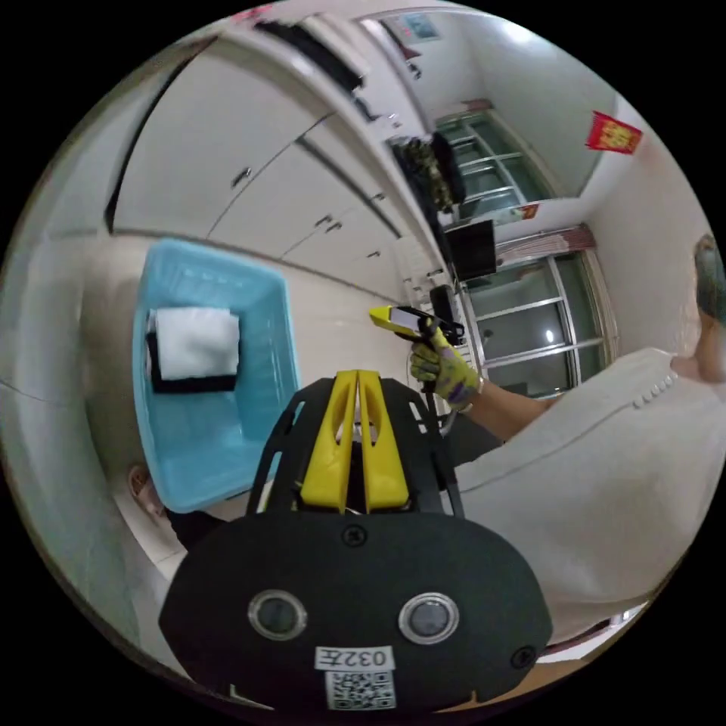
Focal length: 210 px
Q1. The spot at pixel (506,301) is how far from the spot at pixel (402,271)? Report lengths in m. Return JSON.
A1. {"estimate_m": 1.84}

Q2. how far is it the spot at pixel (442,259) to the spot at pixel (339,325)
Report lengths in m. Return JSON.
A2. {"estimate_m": 0.95}

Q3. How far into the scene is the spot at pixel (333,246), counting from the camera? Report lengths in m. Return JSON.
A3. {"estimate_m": 1.08}

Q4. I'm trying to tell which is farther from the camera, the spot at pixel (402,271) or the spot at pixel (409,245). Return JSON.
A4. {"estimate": "spot at pixel (402,271)"}

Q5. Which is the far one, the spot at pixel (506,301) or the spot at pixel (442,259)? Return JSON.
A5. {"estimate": "spot at pixel (506,301)"}

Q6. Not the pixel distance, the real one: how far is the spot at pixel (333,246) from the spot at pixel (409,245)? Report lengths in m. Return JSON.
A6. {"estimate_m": 0.49}

